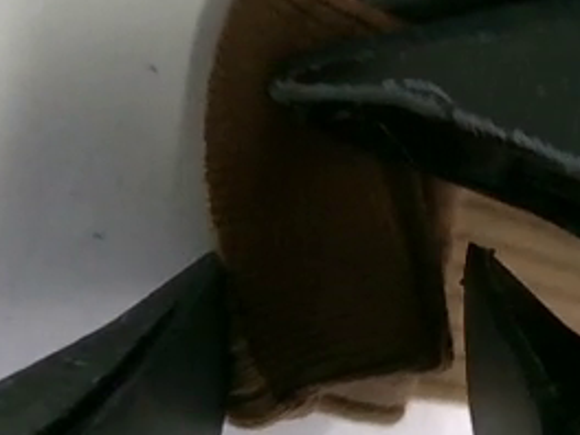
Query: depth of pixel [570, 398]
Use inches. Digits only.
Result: 3.3
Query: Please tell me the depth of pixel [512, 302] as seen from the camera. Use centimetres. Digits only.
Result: 11.4
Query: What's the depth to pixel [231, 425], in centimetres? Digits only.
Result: 17.2
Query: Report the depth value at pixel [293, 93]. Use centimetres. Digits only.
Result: 12.7
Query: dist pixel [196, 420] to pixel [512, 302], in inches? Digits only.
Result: 1.8
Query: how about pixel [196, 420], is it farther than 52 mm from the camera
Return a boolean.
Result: true
